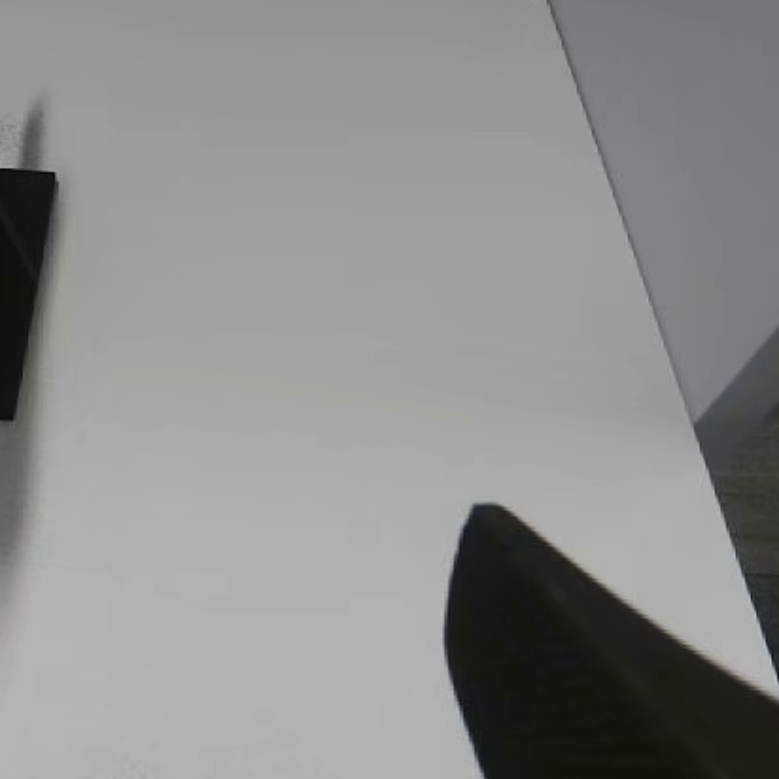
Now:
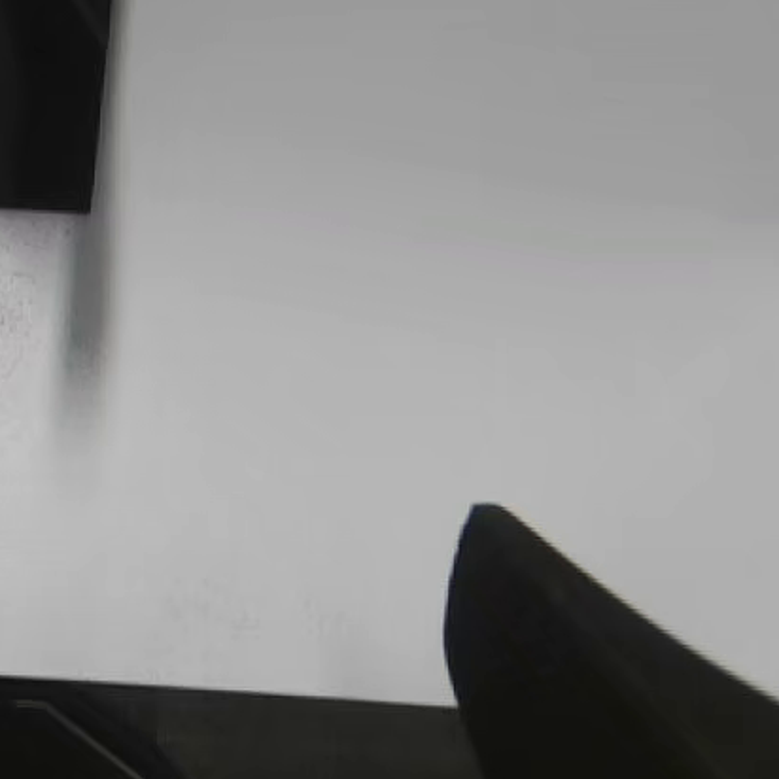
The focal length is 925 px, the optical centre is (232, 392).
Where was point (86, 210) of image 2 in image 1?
[10, 418]
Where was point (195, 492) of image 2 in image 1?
[109, 686]
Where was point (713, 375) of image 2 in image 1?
[612, 561]
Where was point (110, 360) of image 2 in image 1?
[25, 554]
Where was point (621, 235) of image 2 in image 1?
[508, 439]
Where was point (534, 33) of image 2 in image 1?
[412, 282]
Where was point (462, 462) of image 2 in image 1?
[382, 648]
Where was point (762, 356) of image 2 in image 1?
[654, 544]
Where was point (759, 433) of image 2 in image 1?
[664, 616]
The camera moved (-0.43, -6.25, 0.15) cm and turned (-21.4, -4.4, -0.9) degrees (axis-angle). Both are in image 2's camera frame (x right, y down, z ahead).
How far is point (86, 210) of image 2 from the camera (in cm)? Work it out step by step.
Same point in image 1: (10, 418)
Lens distortion: small
Without the rotation = (10, 418) rotated by (21.4, 4.4, 0.9) degrees = (76, 58)
Parallax in y = 58 − 210 = -152 px
Pixels from centre = 58 − 392 = -334 px
Depth = (focal length × move down − pixels from centre × move ahead) ÷ parallax = (925 × (-6.25) − (-334) × 0.15) ÷ (-152) = (-5781.25 − (-50.1)) ÷ (-152) = -5731.15 ÷ (-152) = 37.7 cm
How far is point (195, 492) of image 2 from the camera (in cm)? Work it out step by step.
Same point in image 1: (109, 686)
Lens distortion: small
Without the rotation = (109, 686) rotated by (21.4, 4.4, 0.9) degrees = (184, 329)
Parallax in y = 329 − 492 = -163 px
Pixels from centre = 329 − 392 = -63 px
Depth = (focal length × move down − pixels from centre × move ahead) ÷ parallax = (925 × (-6.25) − (-63) × 0.15) ÷ (-163) = (-5781.25 − (-9.45)) ÷ (-163) = -5771.8 ÷ (-163) = 35.4 cm
